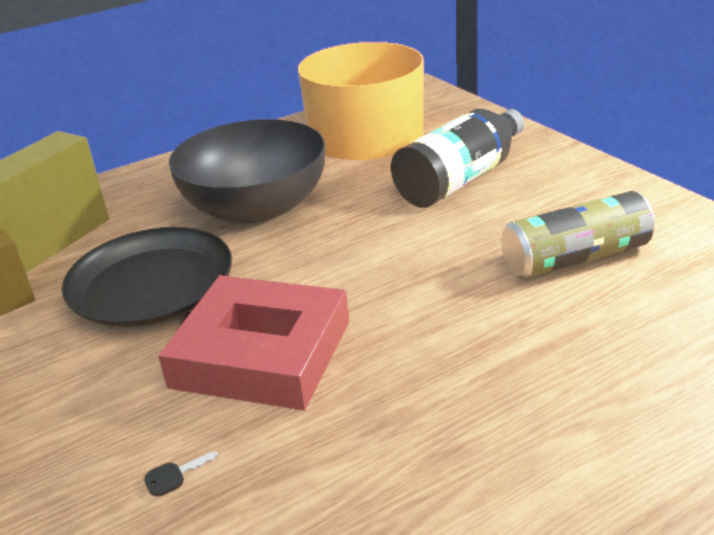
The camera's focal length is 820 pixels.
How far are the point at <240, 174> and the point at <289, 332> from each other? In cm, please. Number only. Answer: 30.6
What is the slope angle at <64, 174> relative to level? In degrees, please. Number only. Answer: 90
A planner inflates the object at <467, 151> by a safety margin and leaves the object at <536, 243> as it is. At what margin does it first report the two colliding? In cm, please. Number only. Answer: 10.5
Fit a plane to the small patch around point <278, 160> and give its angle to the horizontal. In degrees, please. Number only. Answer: 47
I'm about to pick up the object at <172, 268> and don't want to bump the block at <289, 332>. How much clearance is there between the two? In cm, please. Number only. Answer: 0.5
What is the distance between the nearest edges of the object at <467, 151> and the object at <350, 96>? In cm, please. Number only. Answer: 6.4
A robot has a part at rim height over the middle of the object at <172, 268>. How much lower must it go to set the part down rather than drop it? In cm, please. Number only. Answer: 1.6
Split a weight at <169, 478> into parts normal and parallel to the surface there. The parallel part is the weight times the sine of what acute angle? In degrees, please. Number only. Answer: 0
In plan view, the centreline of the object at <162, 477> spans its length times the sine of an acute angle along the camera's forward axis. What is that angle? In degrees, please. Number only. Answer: 31
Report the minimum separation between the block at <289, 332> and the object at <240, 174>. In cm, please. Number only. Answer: 10.7
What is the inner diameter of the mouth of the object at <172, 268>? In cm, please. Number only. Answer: 15.4
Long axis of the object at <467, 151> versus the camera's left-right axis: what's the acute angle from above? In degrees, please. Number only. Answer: 45
